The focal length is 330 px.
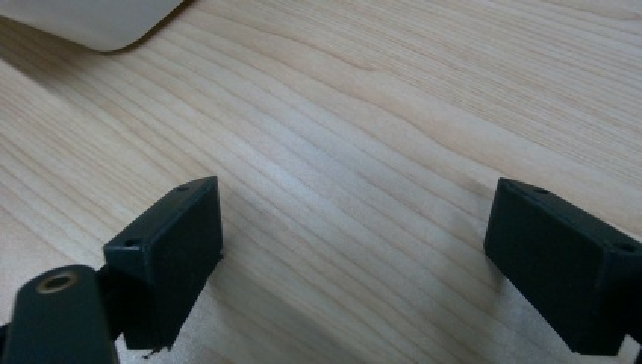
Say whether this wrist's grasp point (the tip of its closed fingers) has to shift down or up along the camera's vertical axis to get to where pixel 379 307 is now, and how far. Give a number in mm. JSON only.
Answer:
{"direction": "down", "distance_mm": 29}

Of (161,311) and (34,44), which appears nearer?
(161,311)

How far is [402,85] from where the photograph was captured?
13.1cm

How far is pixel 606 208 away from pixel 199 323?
131 millimetres

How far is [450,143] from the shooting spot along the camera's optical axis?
118mm

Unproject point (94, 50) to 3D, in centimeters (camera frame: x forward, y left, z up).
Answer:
(14.1, 9.8, 5.7)

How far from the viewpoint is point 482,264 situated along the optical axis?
9.8cm

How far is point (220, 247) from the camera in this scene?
9.9 cm

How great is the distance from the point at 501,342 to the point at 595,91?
4.21 inches

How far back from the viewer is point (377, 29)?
0.146 m

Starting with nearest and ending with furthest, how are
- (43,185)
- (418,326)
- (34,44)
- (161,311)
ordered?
(161,311) < (418,326) < (43,185) < (34,44)

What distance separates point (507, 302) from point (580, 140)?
0.069 meters

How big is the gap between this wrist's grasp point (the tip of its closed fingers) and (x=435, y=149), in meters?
0.037

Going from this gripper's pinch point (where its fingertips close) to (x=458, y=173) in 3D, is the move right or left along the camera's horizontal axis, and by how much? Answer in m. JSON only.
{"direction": "right", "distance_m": 0.038}

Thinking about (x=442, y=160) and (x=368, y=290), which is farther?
(x=442, y=160)

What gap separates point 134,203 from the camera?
0.354 ft

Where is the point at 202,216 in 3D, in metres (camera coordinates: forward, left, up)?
(0.077, 0.028, -0.008)

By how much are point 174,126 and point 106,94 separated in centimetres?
3.4

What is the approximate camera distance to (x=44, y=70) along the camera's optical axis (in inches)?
5.36

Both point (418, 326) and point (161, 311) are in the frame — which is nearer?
point (161, 311)

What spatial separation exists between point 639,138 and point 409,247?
0.097 metres

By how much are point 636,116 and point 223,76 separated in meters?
0.160

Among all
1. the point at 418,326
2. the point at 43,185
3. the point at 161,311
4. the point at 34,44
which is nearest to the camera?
the point at 161,311

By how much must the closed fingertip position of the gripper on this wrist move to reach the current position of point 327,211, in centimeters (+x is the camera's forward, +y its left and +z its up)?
(-0.6, 0.6, -0.3)

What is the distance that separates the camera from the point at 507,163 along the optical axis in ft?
0.375

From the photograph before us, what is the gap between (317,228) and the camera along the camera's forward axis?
103 mm

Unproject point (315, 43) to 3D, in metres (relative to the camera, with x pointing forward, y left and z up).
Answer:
(0.142, 0.002, 0.060)
